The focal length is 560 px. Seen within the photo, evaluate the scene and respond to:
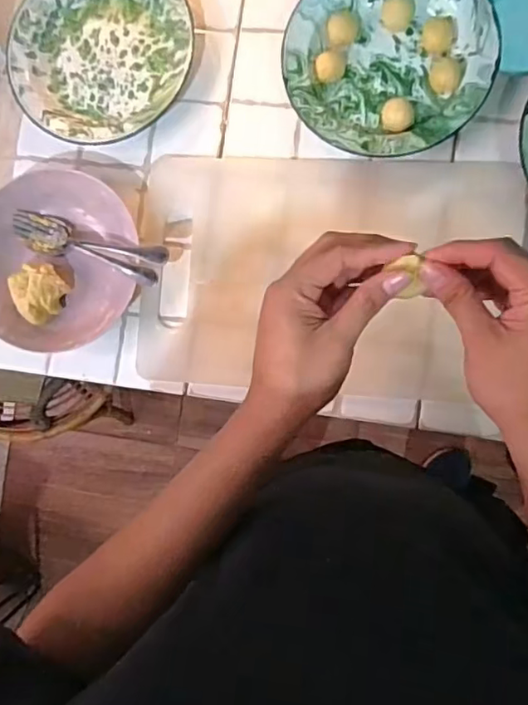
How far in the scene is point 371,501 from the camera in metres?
0.515

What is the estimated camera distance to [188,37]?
622 millimetres

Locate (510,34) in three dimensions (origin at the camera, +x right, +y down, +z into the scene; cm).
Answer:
(24.6, -31.7, 57.0)

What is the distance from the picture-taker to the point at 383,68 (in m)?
0.606

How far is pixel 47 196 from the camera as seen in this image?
63.3cm

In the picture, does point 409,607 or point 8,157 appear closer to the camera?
point 409,607

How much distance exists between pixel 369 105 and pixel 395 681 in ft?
1.851

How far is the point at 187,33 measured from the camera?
622 mm

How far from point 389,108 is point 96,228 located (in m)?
0.338

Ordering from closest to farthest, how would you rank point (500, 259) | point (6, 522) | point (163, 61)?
point (500, 259) < point (163, 61) < point (6, 522)

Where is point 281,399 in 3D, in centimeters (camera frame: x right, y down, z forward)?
(1.1, 3.1, 37.3)

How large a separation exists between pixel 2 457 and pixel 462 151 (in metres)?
1.436

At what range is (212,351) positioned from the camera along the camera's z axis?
2.034ft

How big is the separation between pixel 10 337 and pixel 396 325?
0.415 m

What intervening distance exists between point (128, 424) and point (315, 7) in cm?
117.1

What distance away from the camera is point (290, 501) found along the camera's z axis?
0.517 metres

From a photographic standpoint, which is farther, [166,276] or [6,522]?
[6,522]

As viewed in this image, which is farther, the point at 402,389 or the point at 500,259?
the point at 402,389

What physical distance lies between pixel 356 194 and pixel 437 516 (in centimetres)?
33.3

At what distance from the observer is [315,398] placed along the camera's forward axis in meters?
0.373

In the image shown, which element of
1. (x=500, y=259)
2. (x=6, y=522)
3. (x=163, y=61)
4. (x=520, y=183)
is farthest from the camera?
(x=6, y=522)

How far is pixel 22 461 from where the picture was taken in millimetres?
1562

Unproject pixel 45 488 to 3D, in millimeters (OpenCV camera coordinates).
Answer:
(-621, 387, 1569)
